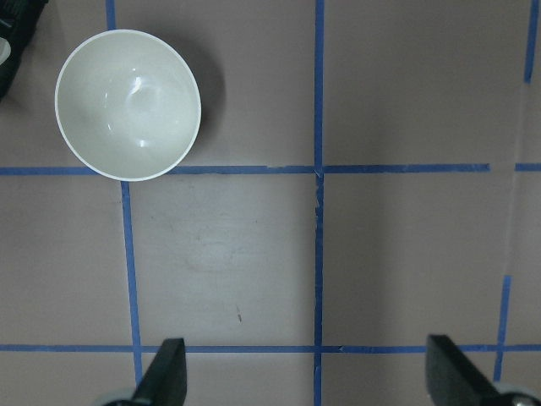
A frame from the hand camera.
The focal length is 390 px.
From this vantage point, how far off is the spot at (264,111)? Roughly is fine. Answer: 47 cm.
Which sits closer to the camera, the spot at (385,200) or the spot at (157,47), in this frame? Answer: The spot at (157,47).
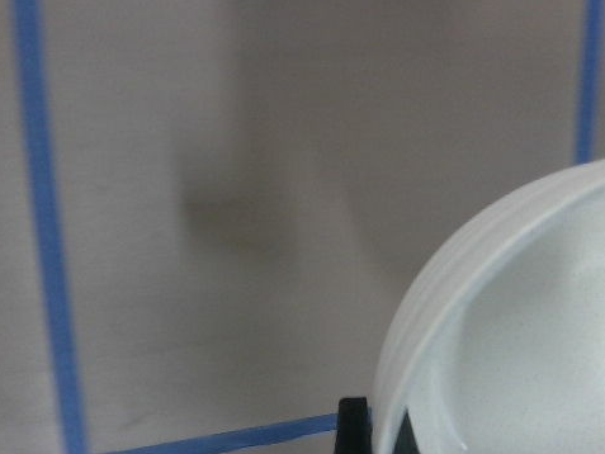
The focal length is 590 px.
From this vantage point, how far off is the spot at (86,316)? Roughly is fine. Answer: 24 cm.
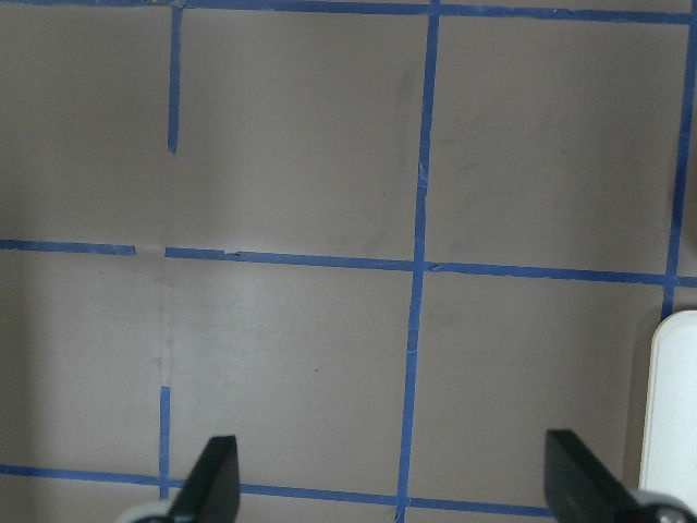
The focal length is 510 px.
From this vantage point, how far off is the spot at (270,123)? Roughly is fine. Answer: 49 cm.
